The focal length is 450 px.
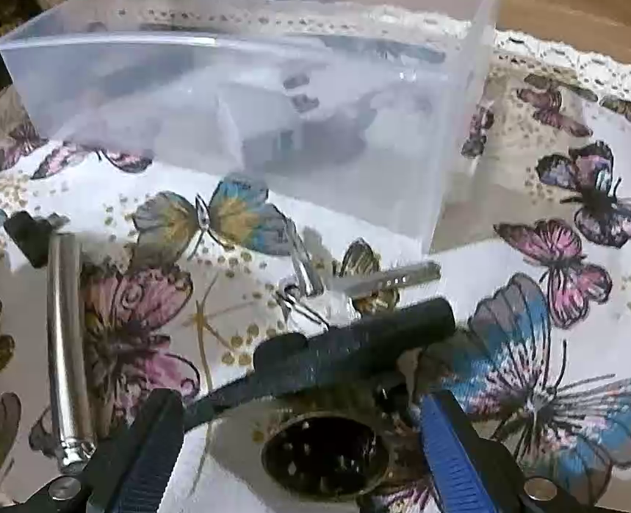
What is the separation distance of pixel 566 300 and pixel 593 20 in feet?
0.989

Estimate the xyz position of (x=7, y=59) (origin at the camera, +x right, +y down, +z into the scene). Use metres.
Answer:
(-0.173, -0.116, 0.198)

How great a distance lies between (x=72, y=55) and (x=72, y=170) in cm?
6.6

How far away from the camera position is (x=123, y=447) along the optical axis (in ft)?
0.261

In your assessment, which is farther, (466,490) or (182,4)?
(182,4)

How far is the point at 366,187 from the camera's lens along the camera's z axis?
0.171m

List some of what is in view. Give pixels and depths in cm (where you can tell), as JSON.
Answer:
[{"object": "black-handled strainer", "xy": [327, 448], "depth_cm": 12.0}, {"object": "clear bin", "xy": [253, 95]}]

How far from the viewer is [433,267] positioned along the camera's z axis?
16.9cm

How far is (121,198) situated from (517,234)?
18.0 centimetres

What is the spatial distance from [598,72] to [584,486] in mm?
288

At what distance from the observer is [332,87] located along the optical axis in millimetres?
144

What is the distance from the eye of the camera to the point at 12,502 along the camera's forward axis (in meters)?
0.109

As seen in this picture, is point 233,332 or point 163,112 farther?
point 163,112

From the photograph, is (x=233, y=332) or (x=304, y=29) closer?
(x=233, y=332)

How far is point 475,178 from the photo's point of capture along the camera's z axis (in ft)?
0.666

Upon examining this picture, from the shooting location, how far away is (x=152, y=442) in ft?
0.276

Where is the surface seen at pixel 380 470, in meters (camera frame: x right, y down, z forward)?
(0.019, 0.060, 0.118)

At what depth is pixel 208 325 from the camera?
6.10 inches
